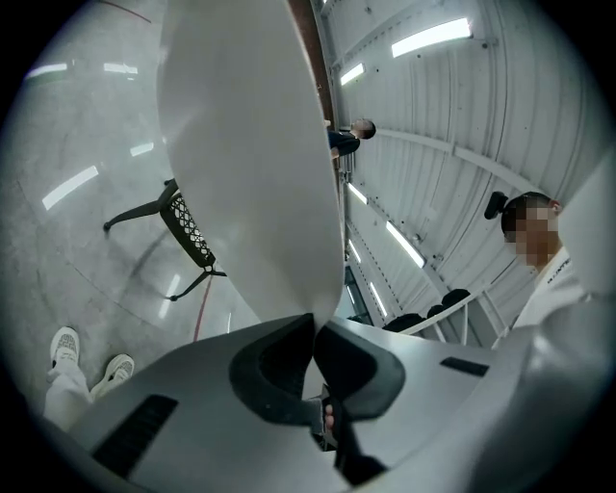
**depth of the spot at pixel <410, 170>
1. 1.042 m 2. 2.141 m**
2.

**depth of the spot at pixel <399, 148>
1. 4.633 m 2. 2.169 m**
2.

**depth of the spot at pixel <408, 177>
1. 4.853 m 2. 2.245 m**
2.

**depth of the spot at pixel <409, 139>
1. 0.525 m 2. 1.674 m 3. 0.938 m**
2.

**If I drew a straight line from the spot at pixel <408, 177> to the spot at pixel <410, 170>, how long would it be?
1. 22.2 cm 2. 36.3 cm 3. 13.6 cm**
3.

